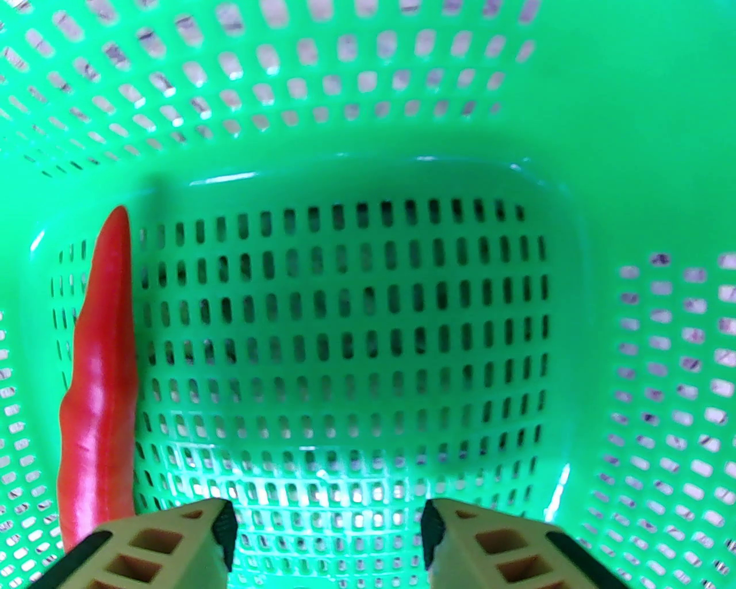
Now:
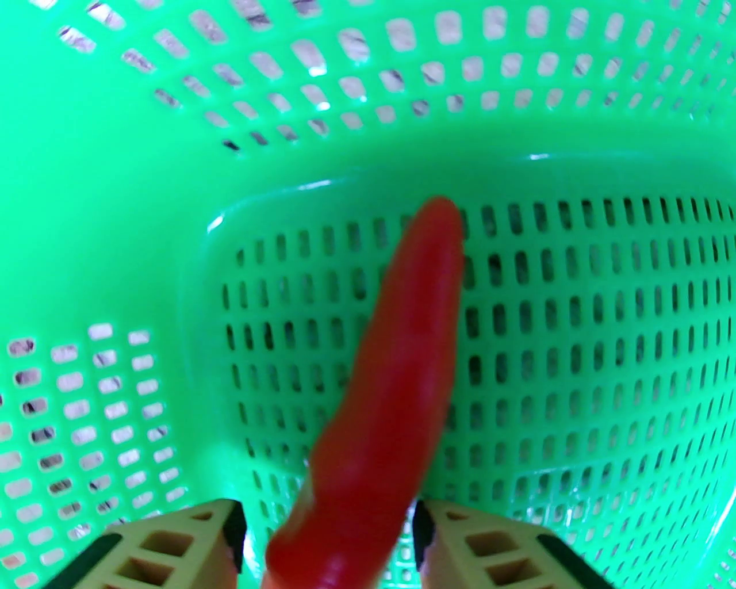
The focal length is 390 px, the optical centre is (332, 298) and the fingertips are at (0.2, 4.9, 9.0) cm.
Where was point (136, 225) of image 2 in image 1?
out of view
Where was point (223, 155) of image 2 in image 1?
[41, 181]
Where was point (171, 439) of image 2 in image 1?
[18, 397]
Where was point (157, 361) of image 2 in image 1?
[7, 335]
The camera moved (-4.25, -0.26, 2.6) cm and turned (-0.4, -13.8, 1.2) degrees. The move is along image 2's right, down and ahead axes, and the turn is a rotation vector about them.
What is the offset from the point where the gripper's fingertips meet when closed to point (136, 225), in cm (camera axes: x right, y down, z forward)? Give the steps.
In image 1: out of view, so can't triangulate
Estimated depth ≈ 8.6 cm
Right of the camera ≈ -4.8 cm
Down from the camera ≈ -1.8 cm
From the fingertips = (right, down, depth) − fingertips = (-4.8, -1.8, 8.6) − (0.2, 4.9, 9.0) = (-5.0, -6.7, -0.4) cm
Between the fingers? no
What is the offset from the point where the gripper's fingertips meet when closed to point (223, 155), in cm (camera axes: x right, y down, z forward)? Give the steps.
In image 1: (41, 181)
Lens distortion: too large to triangulate
Estimated depth ≈ 8.4 cm
Right of the camera ≈ -2.6 cm
Down from the camera ≈ -3.4 cm
From the fingertips = (right, down, depth) − fingertips = (-2.6, -3.4, 8.4) − (0.2, 4.9, 9.0) = (-2.8, -8.3, -0.6) cm
Between the fingers? no
